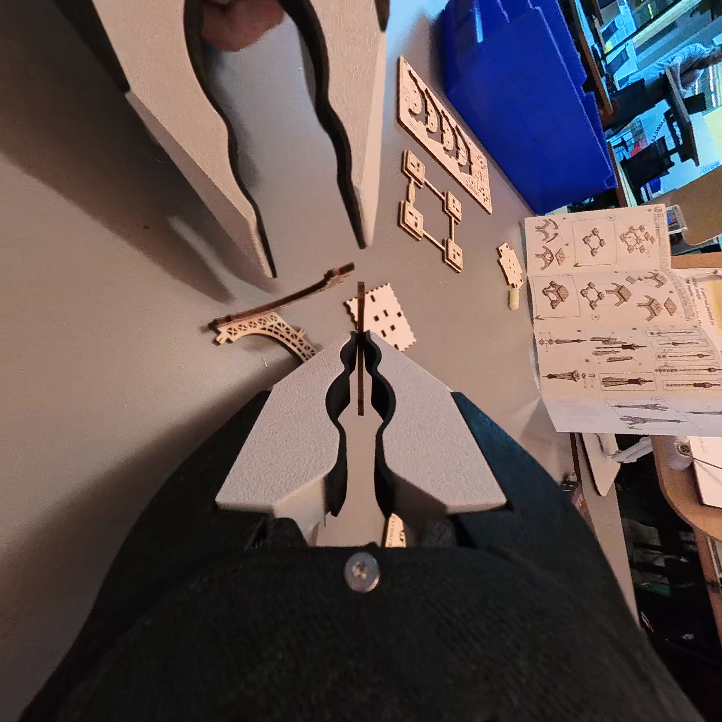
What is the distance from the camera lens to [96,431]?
101 millimetres

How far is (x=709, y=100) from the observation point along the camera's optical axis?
3.948 metres

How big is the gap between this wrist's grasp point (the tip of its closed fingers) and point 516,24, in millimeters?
365

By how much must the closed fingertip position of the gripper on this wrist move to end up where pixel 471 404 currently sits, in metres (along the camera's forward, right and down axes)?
(-0.062, 0.033, 0.027)

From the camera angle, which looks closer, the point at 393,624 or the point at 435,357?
the point at 393,624

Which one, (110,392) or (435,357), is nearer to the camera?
(110,392)

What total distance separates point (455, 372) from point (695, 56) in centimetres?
655.3

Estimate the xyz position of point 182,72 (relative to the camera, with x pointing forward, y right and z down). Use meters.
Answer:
(0.086, -0.051, -0.082)

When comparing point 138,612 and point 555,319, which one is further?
point 555,319

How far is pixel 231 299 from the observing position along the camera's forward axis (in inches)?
5.53

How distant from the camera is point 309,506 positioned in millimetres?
69

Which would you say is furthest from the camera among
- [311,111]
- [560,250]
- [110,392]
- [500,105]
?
[560,250]

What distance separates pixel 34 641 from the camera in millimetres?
84

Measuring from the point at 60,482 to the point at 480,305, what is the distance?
1.030 feet

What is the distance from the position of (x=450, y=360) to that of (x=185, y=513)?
220mm

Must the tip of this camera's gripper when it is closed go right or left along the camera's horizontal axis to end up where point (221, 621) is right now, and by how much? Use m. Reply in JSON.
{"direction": "left", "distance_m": 0.020}

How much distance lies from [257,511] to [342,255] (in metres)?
0.163

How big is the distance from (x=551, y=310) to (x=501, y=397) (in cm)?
17.2

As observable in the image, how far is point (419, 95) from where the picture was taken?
12.08 inches

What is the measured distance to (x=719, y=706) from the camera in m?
1.035

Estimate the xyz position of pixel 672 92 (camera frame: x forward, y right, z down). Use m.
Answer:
(3.504, 3.600, -3.108)

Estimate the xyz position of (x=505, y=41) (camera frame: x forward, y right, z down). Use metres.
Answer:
(0.301, 0.144, -0.317)

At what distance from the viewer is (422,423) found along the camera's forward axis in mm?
83

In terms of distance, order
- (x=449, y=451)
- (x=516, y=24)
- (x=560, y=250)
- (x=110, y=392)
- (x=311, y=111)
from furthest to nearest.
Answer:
(x=560, y=250), (x=516, y=24), (x=311, y=111), (x=110, y=392), (x=449, y=451)

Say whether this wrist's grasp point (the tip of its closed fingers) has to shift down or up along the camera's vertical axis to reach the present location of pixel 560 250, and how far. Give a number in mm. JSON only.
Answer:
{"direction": "up", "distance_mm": 135}

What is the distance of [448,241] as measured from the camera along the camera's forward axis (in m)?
0.276

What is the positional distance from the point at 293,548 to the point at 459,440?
0.154 ft
